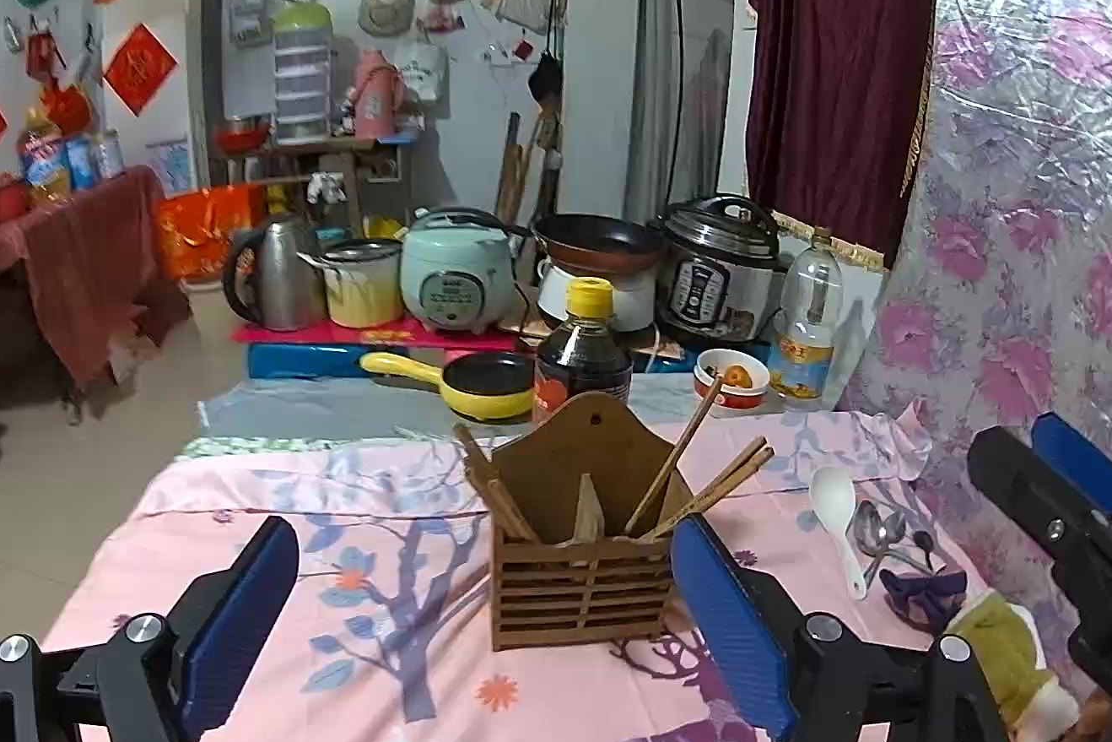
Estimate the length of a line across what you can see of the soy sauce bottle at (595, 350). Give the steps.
True span ≈ 6.6 cm
Endpoints: (538, 349), (627, 352)
Span in the image = √((627 − 538)² + (352 − 349)²) = 89 px
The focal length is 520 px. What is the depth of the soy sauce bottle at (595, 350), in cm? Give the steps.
Distance from the camera = focal length × true span / span in the image = 520 × 6.6 / 89 = 38.6 cm
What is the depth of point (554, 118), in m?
2.089
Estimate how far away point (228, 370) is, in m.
1.794
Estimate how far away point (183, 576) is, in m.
0.414
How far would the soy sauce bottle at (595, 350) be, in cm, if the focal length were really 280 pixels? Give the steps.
Distance from the camera = focal length × true span / span in the image = 280 × 6.6 / 89 = 20.8 cm
